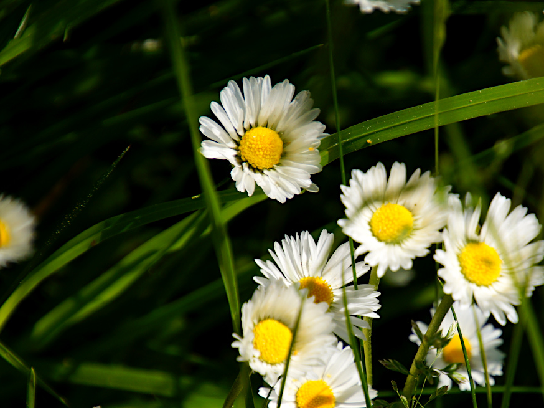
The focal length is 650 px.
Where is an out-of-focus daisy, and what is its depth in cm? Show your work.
Position in the image: (492, 256)
Opposite edges: (469, 194), (505, 321)
Size in pixels = sqrt((505 - 469)^2 + (321 - 194)^2) = 132 px
Actual size ≈ 2.2 cm
Depth = focal length * actual size / size in pixels = 650 * 2.2 / 132 = 10.8 cm
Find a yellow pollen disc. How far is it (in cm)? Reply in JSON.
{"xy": [261, 147], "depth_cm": 11.7}
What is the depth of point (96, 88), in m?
0.161
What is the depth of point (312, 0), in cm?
15.6
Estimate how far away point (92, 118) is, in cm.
15.2
